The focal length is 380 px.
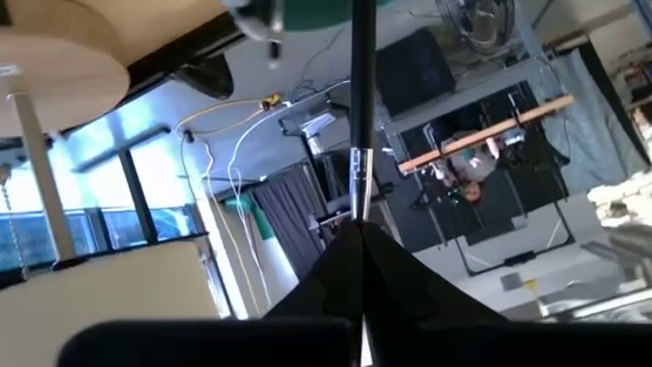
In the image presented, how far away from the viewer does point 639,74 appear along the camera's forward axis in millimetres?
4304

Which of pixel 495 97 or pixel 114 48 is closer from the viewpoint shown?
pixel 114 48

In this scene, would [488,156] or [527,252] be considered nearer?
[488,156]

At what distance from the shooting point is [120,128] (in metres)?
2.370

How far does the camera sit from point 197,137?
2.963 metres

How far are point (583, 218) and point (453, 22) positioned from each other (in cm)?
324.3

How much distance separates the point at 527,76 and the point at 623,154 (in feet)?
8.195

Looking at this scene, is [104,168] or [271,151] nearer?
[104,168]

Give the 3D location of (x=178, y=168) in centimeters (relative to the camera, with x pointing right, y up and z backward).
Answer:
(-135.8, 14.2, -350.9)

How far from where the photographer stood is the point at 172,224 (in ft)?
14.157

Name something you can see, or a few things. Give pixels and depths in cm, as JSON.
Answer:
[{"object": "brush", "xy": [359, 120], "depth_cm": 10.6}]

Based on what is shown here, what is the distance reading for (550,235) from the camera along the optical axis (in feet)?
12.204

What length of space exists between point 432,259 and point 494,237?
64.6 cm

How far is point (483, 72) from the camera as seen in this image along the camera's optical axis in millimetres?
2910

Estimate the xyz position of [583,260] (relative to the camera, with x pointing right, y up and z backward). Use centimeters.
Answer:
(258.2, -77.5, -380.6)

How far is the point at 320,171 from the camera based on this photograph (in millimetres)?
3608

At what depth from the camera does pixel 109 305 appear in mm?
203

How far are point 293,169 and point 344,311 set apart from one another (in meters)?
4.739
